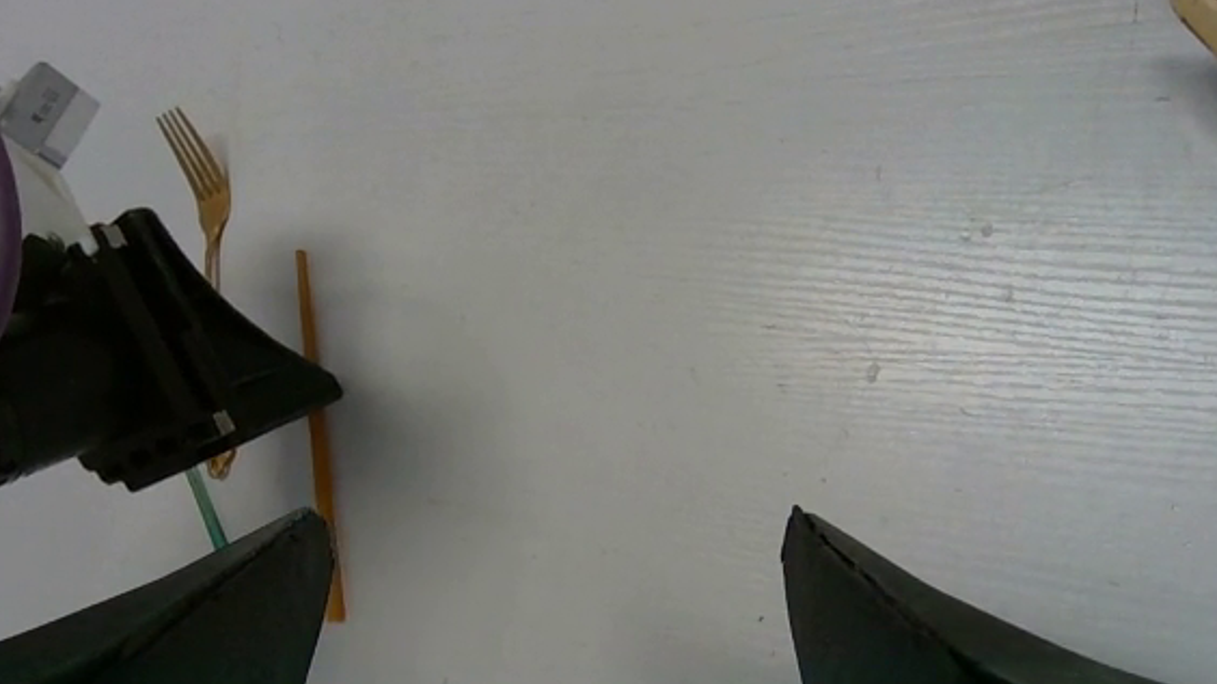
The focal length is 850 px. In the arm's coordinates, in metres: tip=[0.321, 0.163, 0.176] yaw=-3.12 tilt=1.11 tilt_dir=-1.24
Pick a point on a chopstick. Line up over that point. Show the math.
Chopstick: at (320, 443)
Spot straight below the gripper: (826, 542)
Gap right in the picture ≈ -0.247 m
Gap up in the picture ≈ 0.048 m
Picture right, in the arm's axes = (cos(yaw), sin(yaw)) = (cos(-3.12), sin(-3.12)) = (-1.000, -0.022)
Picture up, in the arm's axes = (-sin(yaw), cos(yaw)) = (0.022, -1.000)
Move = gap right × picture right + gap up × picture up = -0.247 × (-1.000, -0.022) + 0.048 × (0.022, -1.000) = (0.248, -0.043) m
New position = tip + move = (0.321, 0.163) + (0.248, -0.043) = (0.569, 0.120) m
Length of the move = √(0.248² + (-0.043)²) = 0.252 m
Lined up before the move (within 0.02 m)? 0.252 ≥ 0.02, so no
